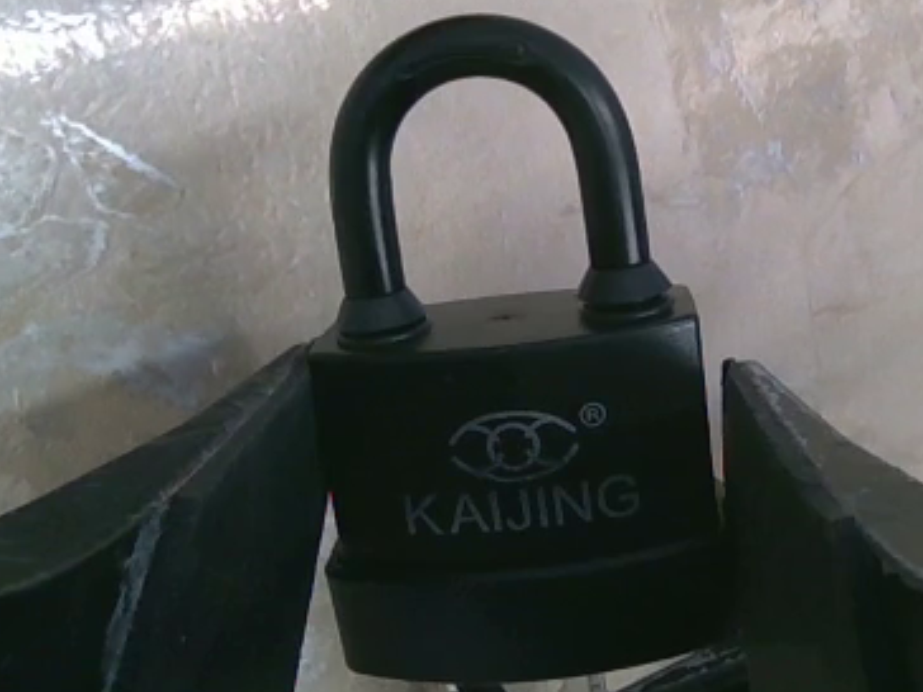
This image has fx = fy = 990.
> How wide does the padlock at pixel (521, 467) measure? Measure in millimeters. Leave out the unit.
51
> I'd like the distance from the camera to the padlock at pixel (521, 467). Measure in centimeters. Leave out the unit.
12.6
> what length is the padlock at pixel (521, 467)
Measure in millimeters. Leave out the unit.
85
